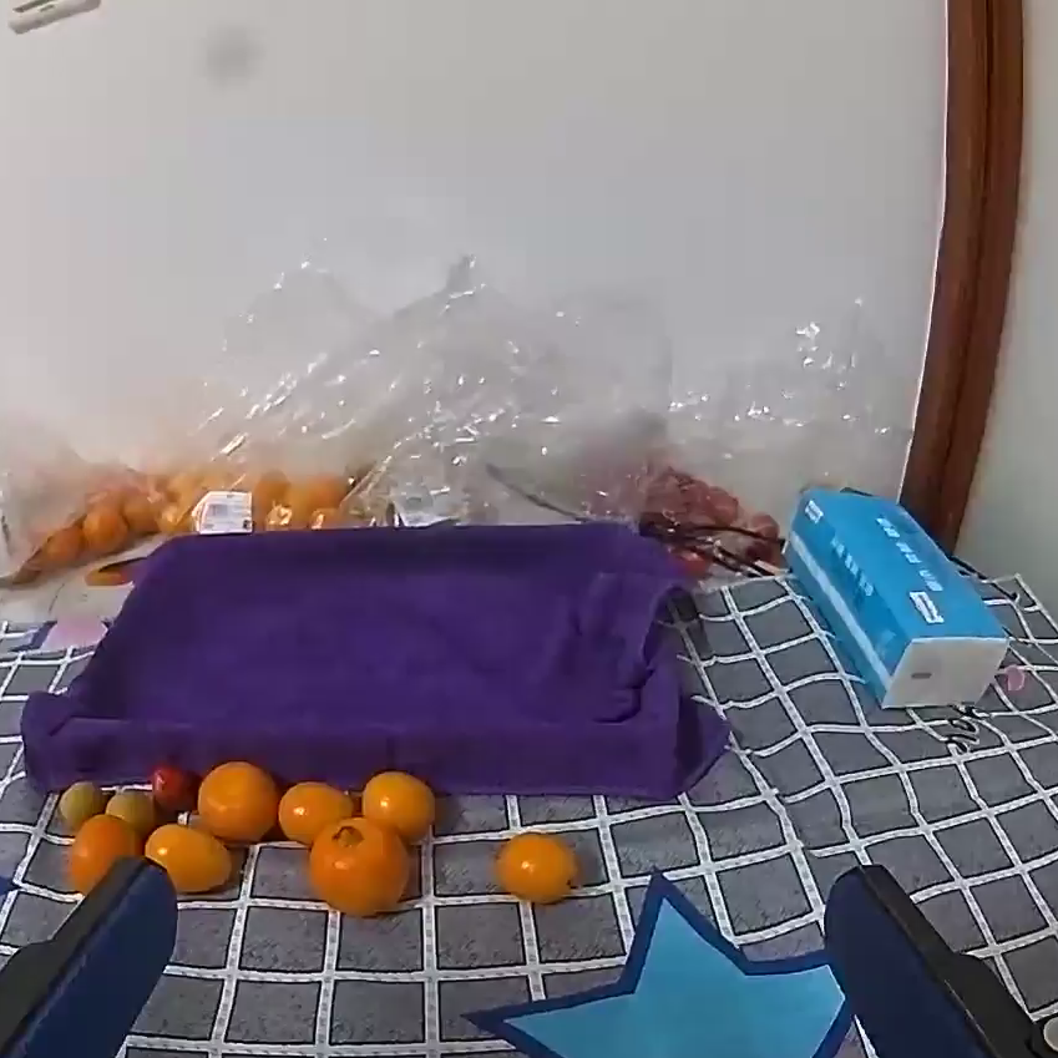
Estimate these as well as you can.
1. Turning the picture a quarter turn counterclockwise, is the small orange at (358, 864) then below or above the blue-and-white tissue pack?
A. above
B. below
B
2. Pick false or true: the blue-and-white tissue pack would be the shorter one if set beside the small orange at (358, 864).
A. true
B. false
B
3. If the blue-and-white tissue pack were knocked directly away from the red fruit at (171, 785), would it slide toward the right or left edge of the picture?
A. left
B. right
B
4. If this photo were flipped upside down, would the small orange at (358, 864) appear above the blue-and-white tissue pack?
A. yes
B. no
A
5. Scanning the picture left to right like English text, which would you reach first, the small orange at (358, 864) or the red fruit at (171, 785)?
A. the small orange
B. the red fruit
B
